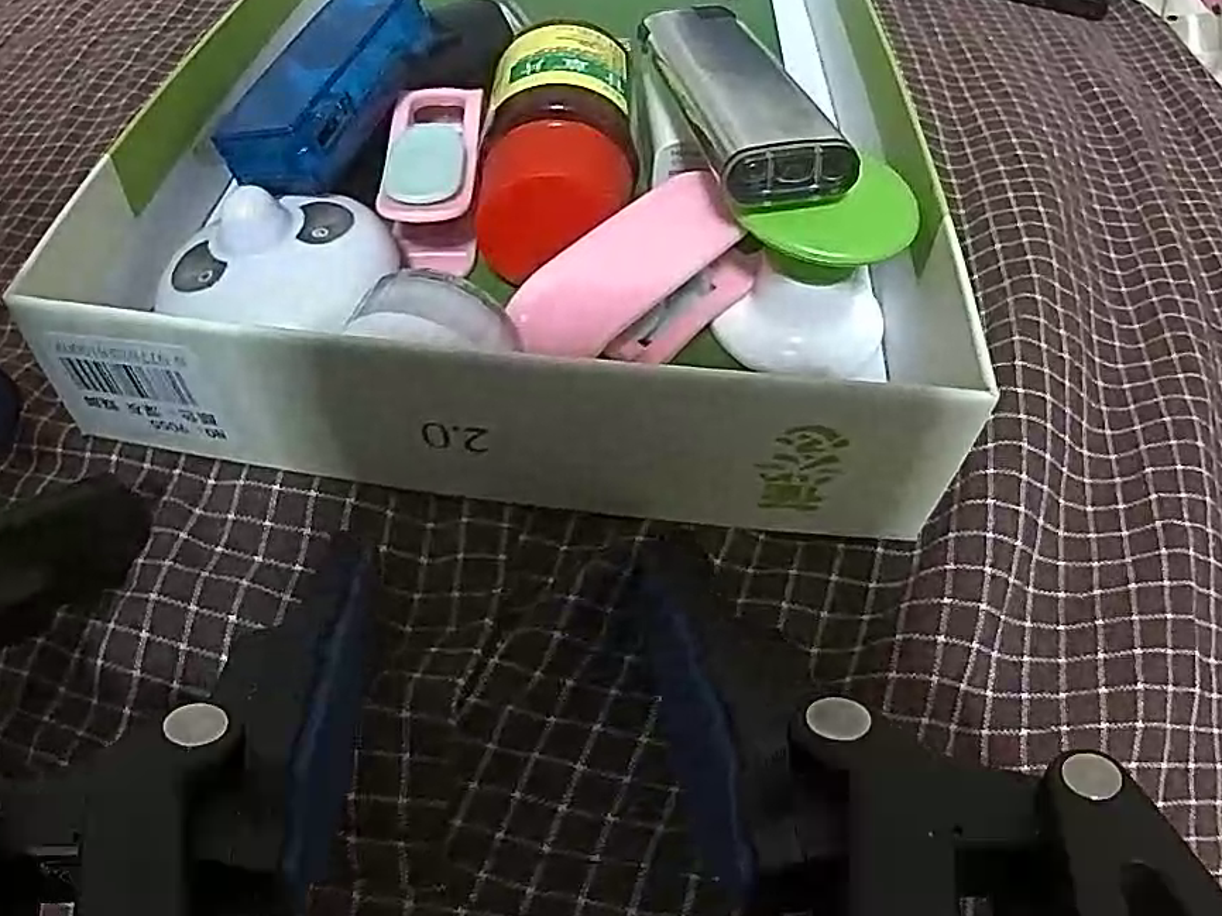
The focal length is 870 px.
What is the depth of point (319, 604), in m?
0.099
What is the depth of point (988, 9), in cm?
25.9
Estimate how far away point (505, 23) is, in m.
0.200
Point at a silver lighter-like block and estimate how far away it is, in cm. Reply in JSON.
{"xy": [745, 113], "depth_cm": 13.4}
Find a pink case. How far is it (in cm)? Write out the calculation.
Location: (632, 268)
Edges: (595, 228), (679, 346)
Size in pixels = √((679 - 595)² + (346 - 228)²) = 145 px
Physical size ≈ 2.3 cm
Distance = focal length × physical size / size in pixels = 870 × 2.3 / 145 = 13.8 cm
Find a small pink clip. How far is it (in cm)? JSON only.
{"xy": [435, 163], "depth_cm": 15.8}
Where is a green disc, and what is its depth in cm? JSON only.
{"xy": [837, 219], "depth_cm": 12.8}
